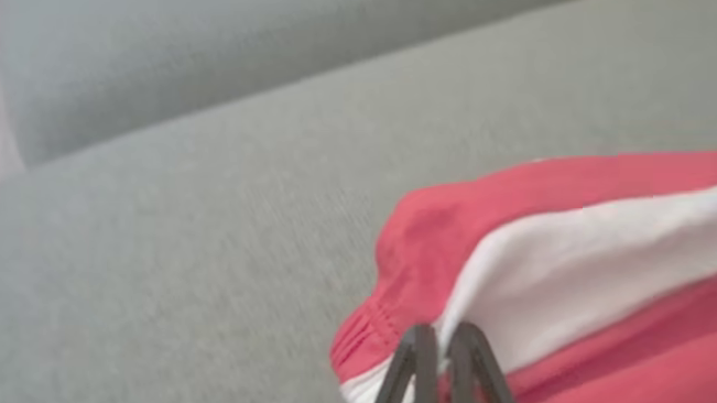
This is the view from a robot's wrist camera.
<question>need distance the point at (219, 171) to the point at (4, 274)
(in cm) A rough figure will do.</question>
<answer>11 cm</answer>
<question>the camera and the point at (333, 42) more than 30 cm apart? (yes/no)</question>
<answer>yes</answer>
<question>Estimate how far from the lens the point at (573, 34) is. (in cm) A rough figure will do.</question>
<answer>35 cm</answer>
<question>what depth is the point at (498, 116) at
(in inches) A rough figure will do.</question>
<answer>11 in</answer>
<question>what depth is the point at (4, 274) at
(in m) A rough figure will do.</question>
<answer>0.26 m</answer>
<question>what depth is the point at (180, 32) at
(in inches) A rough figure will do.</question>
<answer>19 in</answer>
